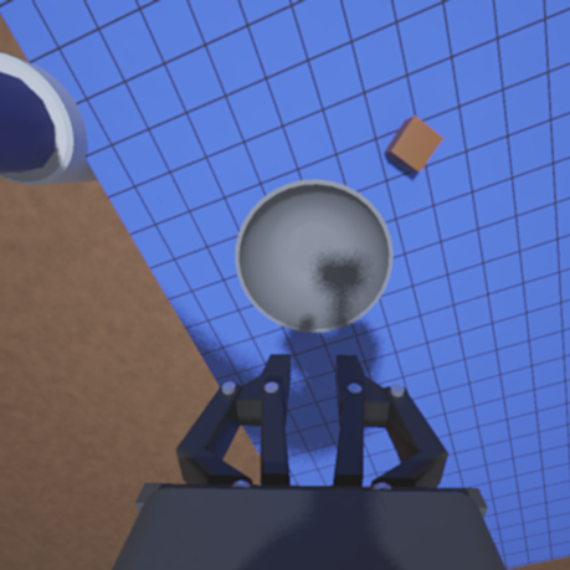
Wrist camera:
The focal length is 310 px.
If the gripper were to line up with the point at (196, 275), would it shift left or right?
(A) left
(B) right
A

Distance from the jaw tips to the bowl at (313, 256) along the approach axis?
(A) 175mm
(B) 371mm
A

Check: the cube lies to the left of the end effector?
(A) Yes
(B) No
B

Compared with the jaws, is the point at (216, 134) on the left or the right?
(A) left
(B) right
A

